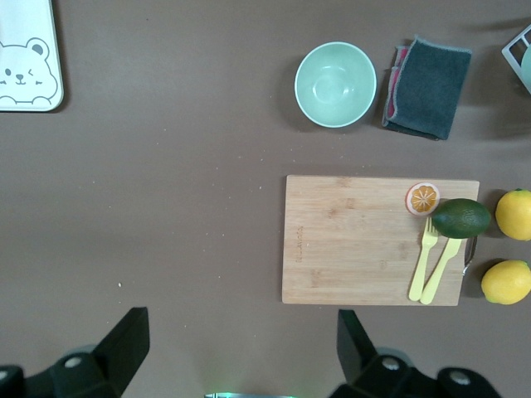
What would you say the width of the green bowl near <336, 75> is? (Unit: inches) That'd be about 4.7 in.
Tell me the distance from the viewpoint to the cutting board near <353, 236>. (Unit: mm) I'd say 565 mm.
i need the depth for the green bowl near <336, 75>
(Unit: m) 0.501 m from the camera.
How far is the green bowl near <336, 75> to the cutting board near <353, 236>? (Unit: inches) Around 10.7 in.
